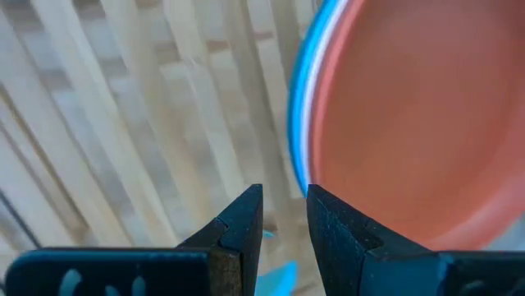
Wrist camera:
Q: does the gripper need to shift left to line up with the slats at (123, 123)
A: yes
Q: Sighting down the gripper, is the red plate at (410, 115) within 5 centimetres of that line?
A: no
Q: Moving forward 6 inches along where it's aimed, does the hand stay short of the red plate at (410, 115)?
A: no
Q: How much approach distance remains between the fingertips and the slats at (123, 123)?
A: 162 millimetres
